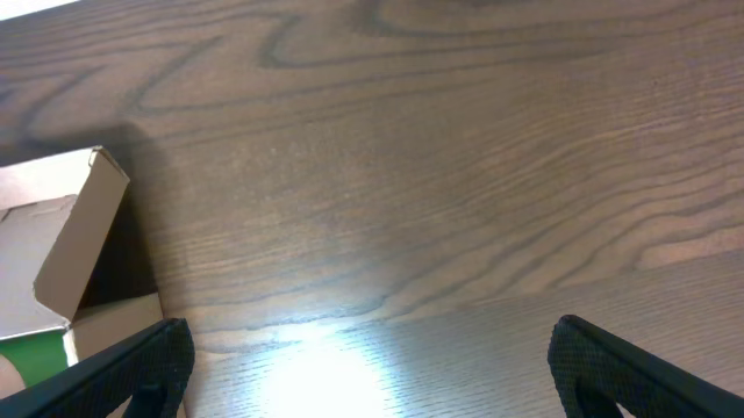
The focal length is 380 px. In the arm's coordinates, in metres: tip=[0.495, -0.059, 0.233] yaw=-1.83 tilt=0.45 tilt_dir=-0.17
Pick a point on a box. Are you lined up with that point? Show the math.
Box: at (61, 189)
Where the gripper would land: (380, 251)
Offset right in the picture ≈ -0.282 m
Offset up in the picture ≈ 0.053 m
Picture right, in the arm's axes = (cos(yaw), sin(yaw)) = (cos(-1.83), sin(-1.83)) = (-0.256, -0.967)
Picture up, in the arm's axes = (-sin(yaw), cos(yaw)) = (0.967, -0.256)
Move = offset right · picture right + offset up · picture up = -0.282 · (-0.256, -0.967) + 0.053 · (0.967, -0.256) = (0.123, 0.259) m
Goal = tip + move = (0.495, -0.059) + (0.123, 0.259) = (0.618, 0.200) m
Length of the move = √(0.123² + 0.259²) = 0.287 m
Lined up (within 0.02 m)? 0.287 ≥ 0.02, so no
